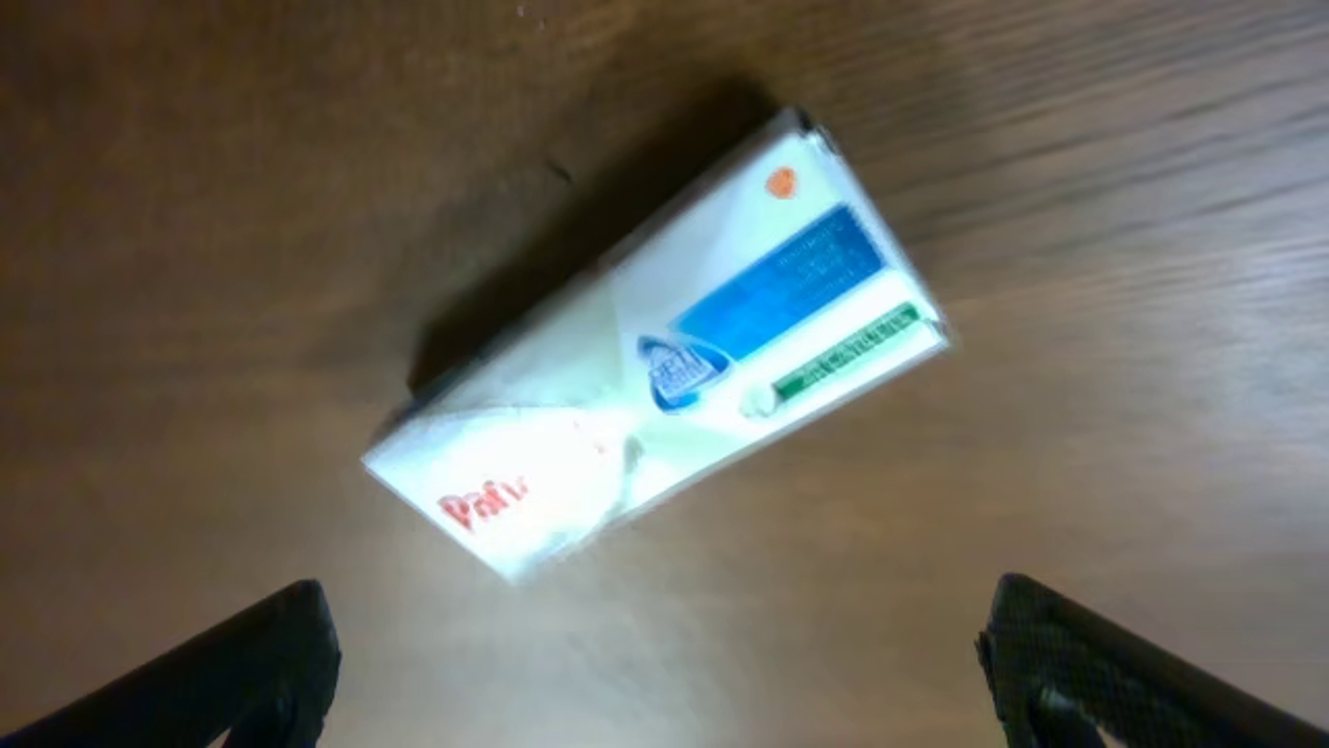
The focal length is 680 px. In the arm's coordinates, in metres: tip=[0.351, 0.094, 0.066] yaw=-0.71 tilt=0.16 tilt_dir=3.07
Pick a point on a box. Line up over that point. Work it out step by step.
Box: pixel (754, 310)
Where the gripper would land: (692, 422)
Error right in the picture ≈ 0.010 m
Error up in the picture ≈ 0.025 m
Picture right, in the arm's axes = (cos(yaw), sin(yaw)) = (cos(-0.71), sin(-0.71)) = (0.758, -0.652)
Picture up, in the arm's axes = (-sin(yaw), cos(yaw)) = (0.652, 0.758)
Move = error right × picture right + error up × picture up = 0.010 × (0.758, -0.652) + 0.025 × (0.652, 0.758) = (0.024, 0.012) m
New position = tip + move = (0.351, 0.094) + (0.024, 0.012) = (0.375, 0.106) m
Length of the move = √(0.024² + 0.012²) = 0.027 m
Lined up already (within 0.02 m)? 0.027 ≥ 0.02, so no
